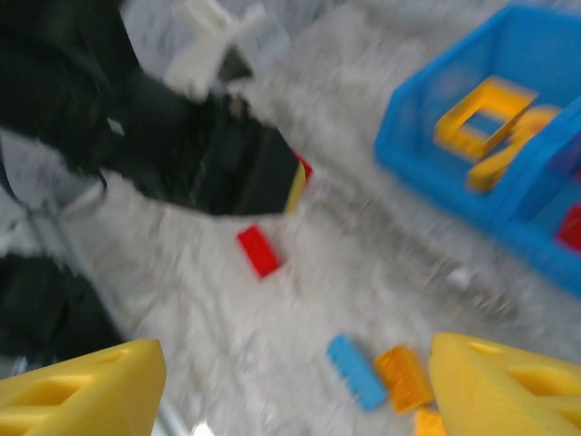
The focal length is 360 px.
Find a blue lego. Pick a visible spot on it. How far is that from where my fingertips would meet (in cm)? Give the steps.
Where the fingertips would meet: at (295, 352), depth ≈ 9.3 cm
Blue lego: at (364, 383), depth ≈ 29.5 cm
Forward = object depth - fingertip depth = 29.5 - 9.3 = 20.2 cm
Right of the fingertips ≈ 6.0 cm
Down from the fingertips ≈ 10.3 cm
Distance = √(forward² + right² + down²) = √(20.2² + 6.0² + 10.3²) = 23.5 cm
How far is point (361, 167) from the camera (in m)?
0.473
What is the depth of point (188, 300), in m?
0.421
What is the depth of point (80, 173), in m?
0.174
